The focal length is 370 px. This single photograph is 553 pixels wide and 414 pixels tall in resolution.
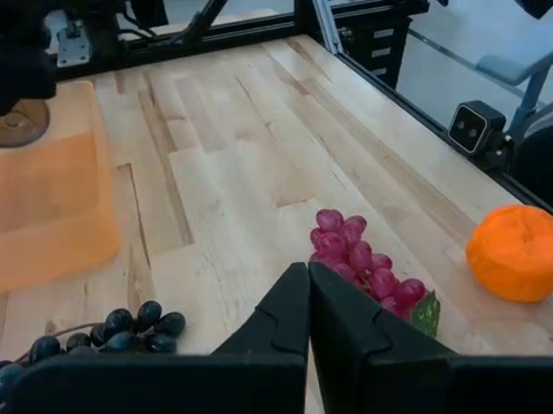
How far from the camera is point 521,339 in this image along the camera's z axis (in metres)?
0.274

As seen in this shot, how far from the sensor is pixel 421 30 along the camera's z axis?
9.847 ft

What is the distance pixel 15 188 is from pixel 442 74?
103.32 inches

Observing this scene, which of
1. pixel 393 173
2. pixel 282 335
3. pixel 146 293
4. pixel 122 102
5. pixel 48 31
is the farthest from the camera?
pixel 122 102

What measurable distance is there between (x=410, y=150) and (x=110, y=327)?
36.6 centimetres

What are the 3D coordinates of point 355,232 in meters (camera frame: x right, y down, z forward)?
(0.061, 0.020, 0.288)

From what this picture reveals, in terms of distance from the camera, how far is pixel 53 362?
0.113 ft

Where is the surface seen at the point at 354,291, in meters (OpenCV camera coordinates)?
(0.017, 0.019, 0.084)

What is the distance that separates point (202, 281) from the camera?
1.052ft

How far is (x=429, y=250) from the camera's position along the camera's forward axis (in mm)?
336

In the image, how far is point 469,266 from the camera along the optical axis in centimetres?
32.2

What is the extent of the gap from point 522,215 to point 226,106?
0.391m

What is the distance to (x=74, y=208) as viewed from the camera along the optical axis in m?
0.391

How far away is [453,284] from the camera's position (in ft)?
1.016

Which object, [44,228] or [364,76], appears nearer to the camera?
[44,228]

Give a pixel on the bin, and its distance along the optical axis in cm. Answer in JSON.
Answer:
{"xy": [7, 219], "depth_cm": 38.3}

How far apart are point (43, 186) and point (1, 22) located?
0.573 ft

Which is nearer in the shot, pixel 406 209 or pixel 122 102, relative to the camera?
pixel 406 209
